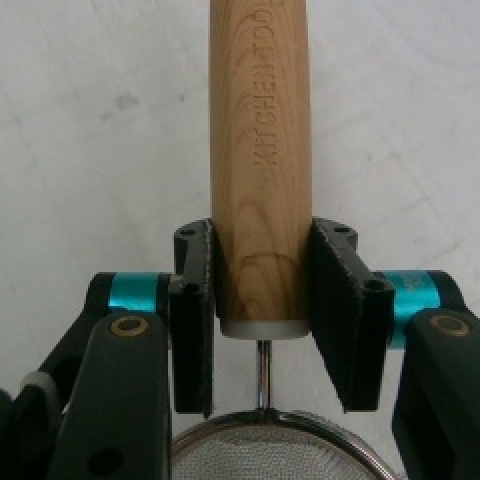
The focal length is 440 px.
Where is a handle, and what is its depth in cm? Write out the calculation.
Pixel: (263, 151)
Endpoints: (211, 170), (311, 170)
Size in the image = 311 - 211 = 100 px
Real size ≈ 2.3 cm
Distance from the camera = focal length · real size / size in the image = 440 · 2.3 / 100 = 10.1 cm
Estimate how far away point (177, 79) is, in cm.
17.0
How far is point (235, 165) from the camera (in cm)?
9.6
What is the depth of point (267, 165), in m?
0.094
